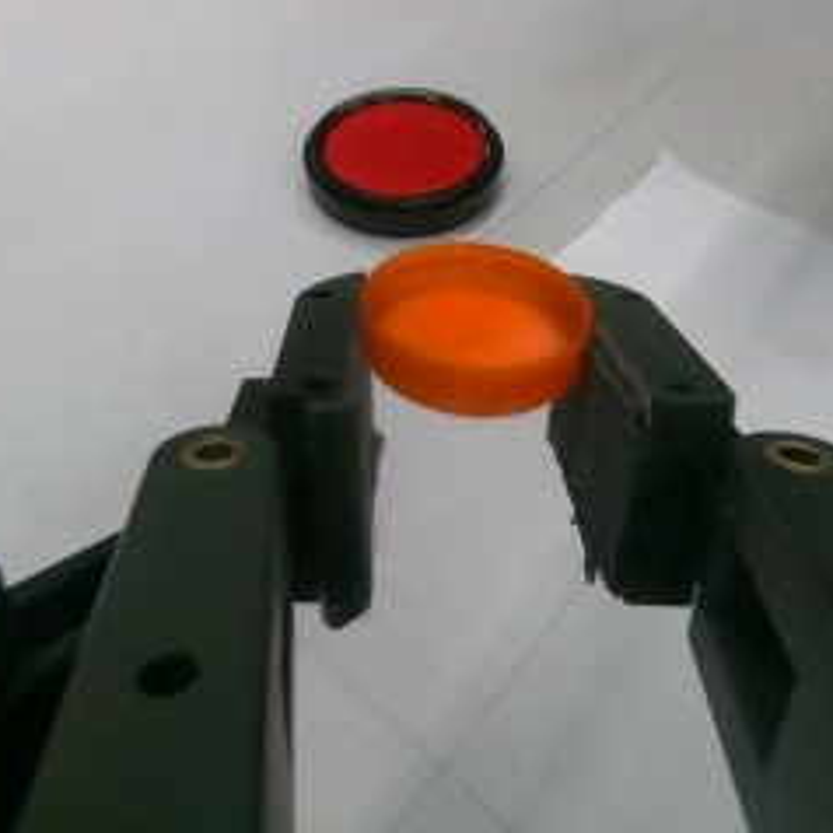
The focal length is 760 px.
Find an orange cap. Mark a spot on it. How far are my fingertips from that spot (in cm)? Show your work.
Where the fingertips would meet: at (446, 380), depth ≈ 10.8 cm
Orange cap: at (477, 327), depth ≈ 10.5 cm
Forward = object depth - fingertip depth = 10.5 - 10.8 = -0.3 cm
Right of the fingertips ≈ 0.4 cm
Down from the fingertips ≈ -0.7 cm
Distance = √(forward² + right² + down²) = √((-0.3)² + 0.4² + (-0.7)²) = 0.9 cm
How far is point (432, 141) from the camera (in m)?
0.26
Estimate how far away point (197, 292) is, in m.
0.24
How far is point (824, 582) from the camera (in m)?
0.06
